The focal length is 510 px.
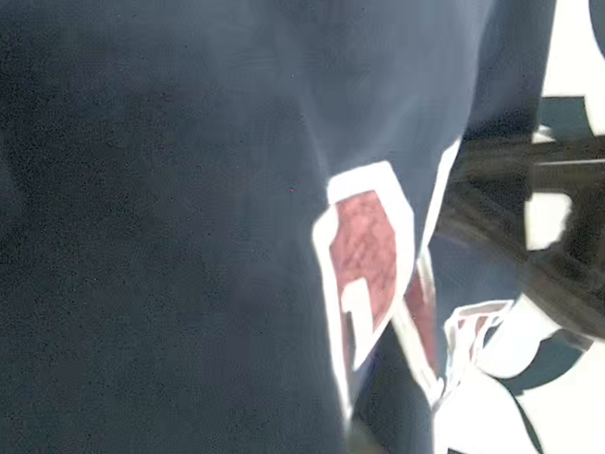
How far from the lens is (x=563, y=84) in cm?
51.6

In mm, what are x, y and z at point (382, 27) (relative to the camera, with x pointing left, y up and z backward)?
(-12, 30, -83)

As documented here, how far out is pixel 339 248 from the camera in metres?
0.094

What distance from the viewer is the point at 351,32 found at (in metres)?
0.077

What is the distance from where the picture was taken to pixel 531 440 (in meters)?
0.525

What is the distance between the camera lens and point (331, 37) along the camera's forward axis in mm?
75

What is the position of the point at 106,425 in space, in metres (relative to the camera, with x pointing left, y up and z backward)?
(0.027, -0.025, -0.067)

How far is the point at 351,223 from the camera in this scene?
0.314 feet

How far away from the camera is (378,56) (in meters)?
0.084

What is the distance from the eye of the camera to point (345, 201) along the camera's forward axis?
0.092 metres

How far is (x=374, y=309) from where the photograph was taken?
4.52 inches
